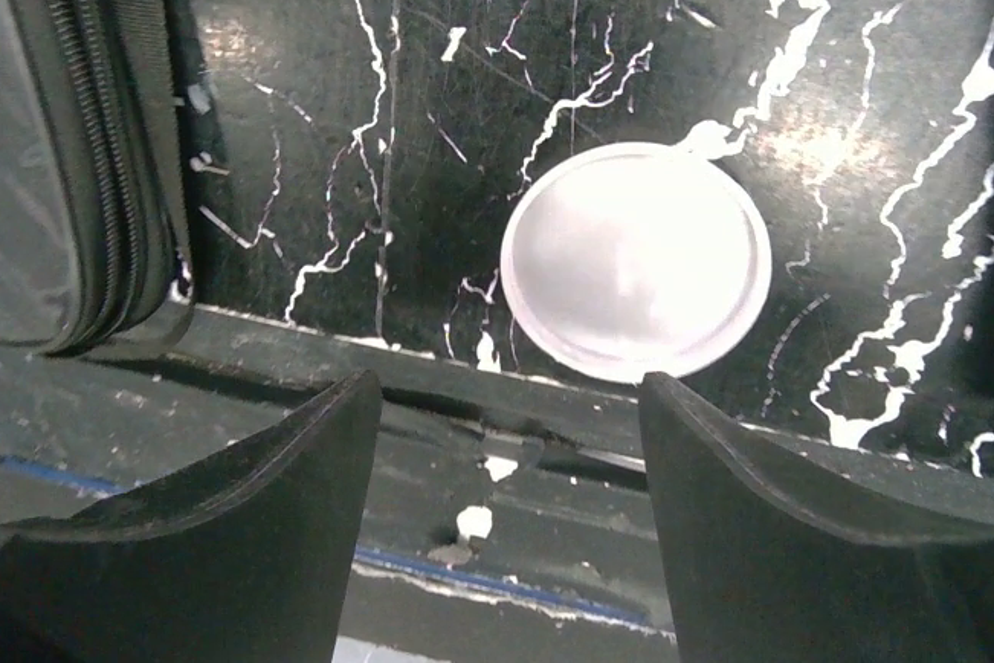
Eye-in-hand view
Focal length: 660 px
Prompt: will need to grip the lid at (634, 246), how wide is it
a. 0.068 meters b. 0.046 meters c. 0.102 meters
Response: a.

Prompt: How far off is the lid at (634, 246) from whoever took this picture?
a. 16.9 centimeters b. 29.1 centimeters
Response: a.

